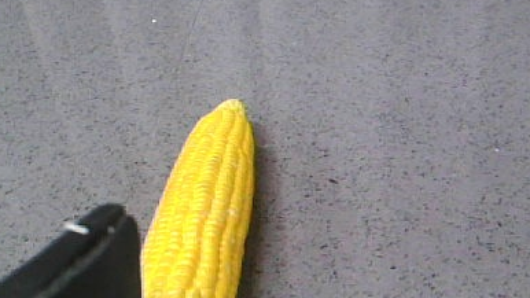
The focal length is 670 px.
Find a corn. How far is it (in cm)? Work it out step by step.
Location: (192, 249)
Opposite edges: (152, 222), (244, 238)
Size in pixels = √((244 − 152)² + (238 − 222)²) = 93 px
Physical size ≈ 4.4 cm
Distance from the camera = focal length × physical size ÷ size in pixels = 670 × 4.4 ÷ 93 = 31.7 cm
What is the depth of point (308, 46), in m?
0.548
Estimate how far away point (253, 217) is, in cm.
38.7
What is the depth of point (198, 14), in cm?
60.4
